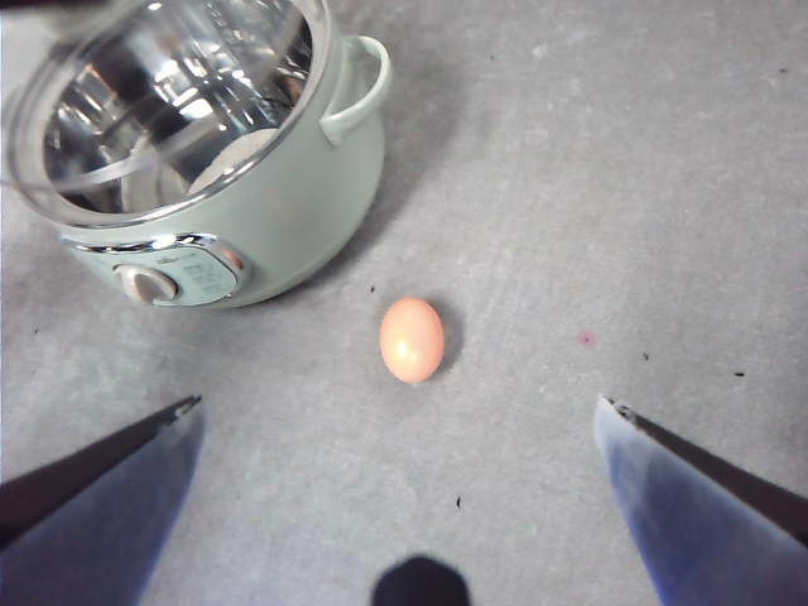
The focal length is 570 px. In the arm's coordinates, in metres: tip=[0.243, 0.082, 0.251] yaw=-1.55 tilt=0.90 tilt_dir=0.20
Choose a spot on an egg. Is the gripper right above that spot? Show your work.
Egg: pixel (413, 338)
Going straight down, the gripper lands at: (498, 538)
Error right in the picture ≈ -0.044 m
Error up in the picture ≈ 0.115 m
Picture right, in the arm's axes = (cos(yaw), sin(yaw)) = (cos(-1.55), sin(-1.55)) = (0.021, -1.000)
Picture up, in the arm's axes = (-sin(yaw), cos(yaw)) = (1.000, 0.021)
Move = error right × picture right + error up × picture up = -0.044 × (0.021, -1.000) + 0.115 × (1.000, 0.021) = (0.114, 0.046) m
Target = tip + move = (0.243, 0.082) + (0.114, 0.046) = (0.357, 0.128) m
Distance to move = √(0.114² + 0.046²) = 0.123 m
Lined up (within 0.02 m)? 0.123 ≥ 0.02, so no
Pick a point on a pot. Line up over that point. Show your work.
Pot: pixel (254, 215)
Going straight down, the gripper lands at: (498, 538)
Error right in the picture ≈ -0.129 m
Error up in the picture ≈ 0.174 m
Picture right, in the arm's axes = (cos(yaw), sin(yaw)) = (cos(-1.55), sin(-1.55)) = (0.021, -1.000)
Picture up, in the arm's axes = (-sin(yaw), cos(yaw)) = (1.000, 0.021)
Move = error right × picture right + error up × picture up = -0.129 × (0.021, -1.000) + 0.174 × (1.000, 0.021) = (0.171, 0.133) m
Target = tip + move = (0.243, 0.082) + (0.171, 0.133) = (0.414, 0.215) m
Distance to move = √(0.171² + 0.133²) = 0.217 m
Lined up before the move (within 0.02 m)? 0.217 ≥ 0.02, so no
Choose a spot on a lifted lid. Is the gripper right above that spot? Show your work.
Lifted lid: pixel (166, 89)
Going straight down, the gripper lands at: (498, 538)
Error right in the picture ≈ -0.234 m
Error up in the picture ≈ 0.324 m
Picture right, in the arm's axes = (cos(yaw), sin(yaw)) = (cos(-1.55), sin(-1.55)) = (0.021, -1.000)
Picture up, in the arm's axes = (-sin(yaw), cos(yaw)) = (1.000, 0.021)
Move = error right × picture right + error up × picture up = -0.234 × (0.021, -1.000) + 0.324 × (1.000, 0.021) = (0.319, 0.241) m
Target = tip + move = (0.243, 0.082) + (0.319, 0.241) = (0.562, 0.323) m
Distance to move = √(0.319² + 0.241²) = 0.400 m
Lined up (within 0.02 m)? 0.400 ≥ 0.02, so no
